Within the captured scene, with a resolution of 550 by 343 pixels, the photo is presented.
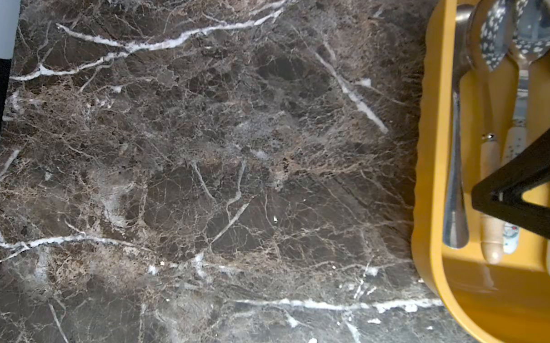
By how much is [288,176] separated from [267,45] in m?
0.110

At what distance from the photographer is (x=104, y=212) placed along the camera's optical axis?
260mm

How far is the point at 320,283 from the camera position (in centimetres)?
24.4

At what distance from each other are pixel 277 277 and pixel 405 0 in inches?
9.17

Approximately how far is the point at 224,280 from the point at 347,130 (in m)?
0.152

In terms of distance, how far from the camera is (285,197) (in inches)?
10.05

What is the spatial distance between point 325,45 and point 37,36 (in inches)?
11.32

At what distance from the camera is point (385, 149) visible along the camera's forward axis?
0.842ft

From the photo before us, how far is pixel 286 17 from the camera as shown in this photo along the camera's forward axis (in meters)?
0.278

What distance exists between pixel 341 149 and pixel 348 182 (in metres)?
0.026

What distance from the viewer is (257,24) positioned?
0.278 metres

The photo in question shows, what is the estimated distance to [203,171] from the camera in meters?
0.261

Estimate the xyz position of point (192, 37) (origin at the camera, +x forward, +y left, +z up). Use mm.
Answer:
(280, 77, 115)

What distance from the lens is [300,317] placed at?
24.1cm

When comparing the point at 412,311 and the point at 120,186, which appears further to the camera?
the point at 120,186

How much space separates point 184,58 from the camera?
0.910 ft

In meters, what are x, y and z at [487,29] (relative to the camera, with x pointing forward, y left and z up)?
(0.233, -0.138, 0.087)

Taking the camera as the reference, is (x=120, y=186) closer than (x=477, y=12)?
No

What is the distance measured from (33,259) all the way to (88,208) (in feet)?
0.241

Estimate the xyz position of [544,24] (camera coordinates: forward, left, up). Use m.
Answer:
(0.239, -0.175, 0.090)
